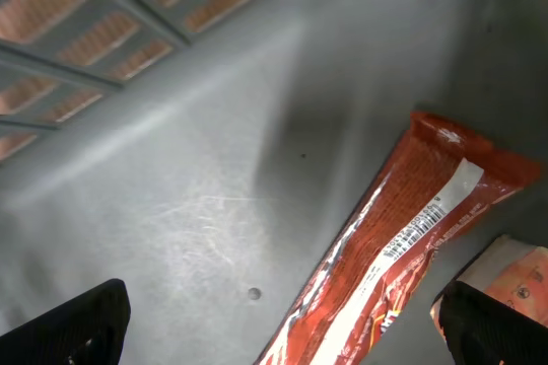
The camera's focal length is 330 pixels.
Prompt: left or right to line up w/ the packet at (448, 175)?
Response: right

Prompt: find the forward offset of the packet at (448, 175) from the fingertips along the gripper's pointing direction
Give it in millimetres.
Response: 55 millimetres

